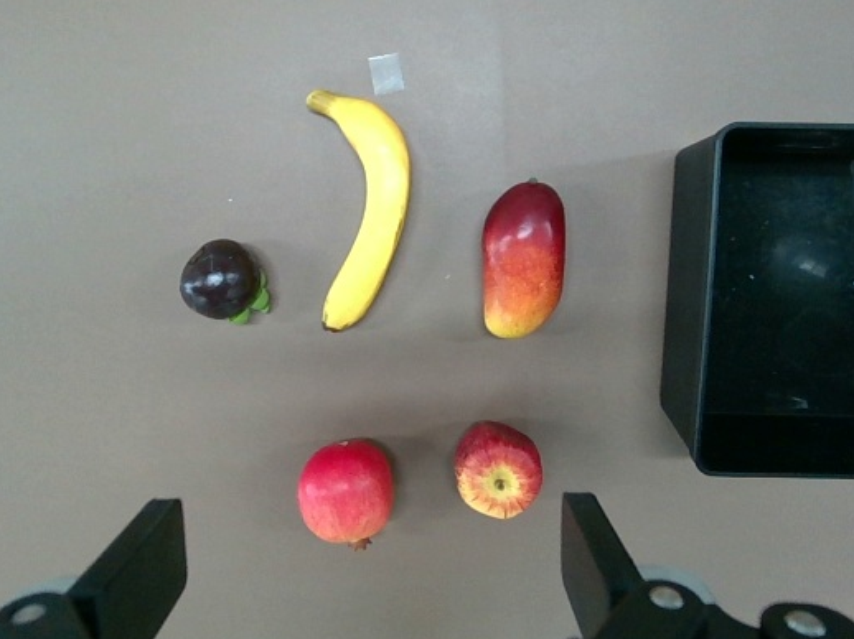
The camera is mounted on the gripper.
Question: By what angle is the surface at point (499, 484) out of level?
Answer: 7°.

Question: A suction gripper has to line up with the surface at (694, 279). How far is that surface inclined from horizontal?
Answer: 84°.

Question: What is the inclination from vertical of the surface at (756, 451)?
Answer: 2°.

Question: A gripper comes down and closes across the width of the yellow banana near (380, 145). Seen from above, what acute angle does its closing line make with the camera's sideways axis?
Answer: 8°.

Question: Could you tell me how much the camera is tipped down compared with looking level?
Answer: 78°.

